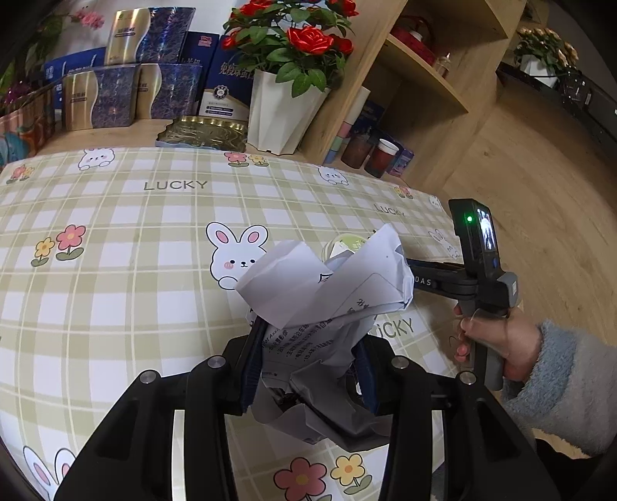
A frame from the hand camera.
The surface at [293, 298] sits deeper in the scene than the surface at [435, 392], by 3.5 centimetres.
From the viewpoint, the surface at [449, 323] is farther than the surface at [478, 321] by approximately 11.2 centimetres.
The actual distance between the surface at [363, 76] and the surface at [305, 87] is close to 16.2 centimetres.
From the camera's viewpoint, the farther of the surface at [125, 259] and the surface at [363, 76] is the surface at [363, 76].
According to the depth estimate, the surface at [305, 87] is 32.8 centimetres from the camera.
